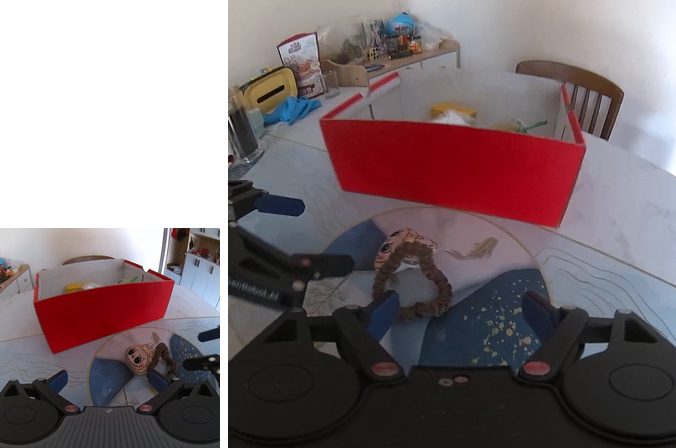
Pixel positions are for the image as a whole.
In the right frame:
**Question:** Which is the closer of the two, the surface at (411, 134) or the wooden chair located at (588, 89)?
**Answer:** surface at (411, 134)

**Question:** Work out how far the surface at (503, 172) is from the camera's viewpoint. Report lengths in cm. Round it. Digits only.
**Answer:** 23

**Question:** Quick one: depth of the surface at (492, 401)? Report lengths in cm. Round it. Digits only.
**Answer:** 4

